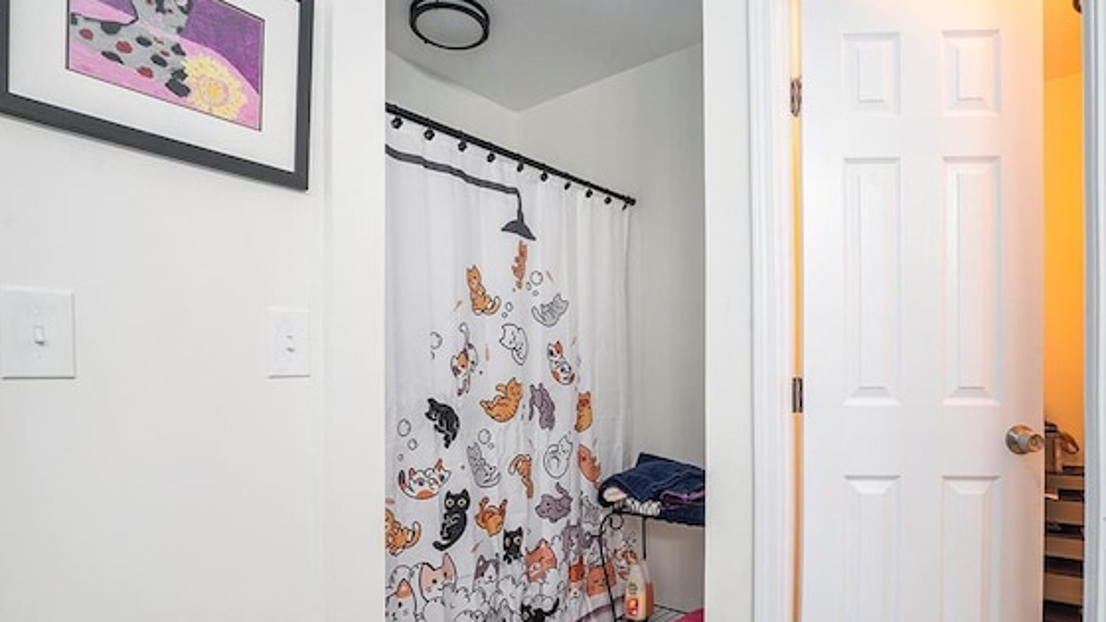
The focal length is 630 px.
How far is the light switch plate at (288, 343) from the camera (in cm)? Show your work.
Edge pixels: (288, 308), (288, 378)
Physical span ≈ 12.9 cm
Span in pixels = 378 − 308 = 70 px
Depth = focal length × physical span ÷ span in pixels = 630 × 12.9 ÷ 70 = 116.1 cm
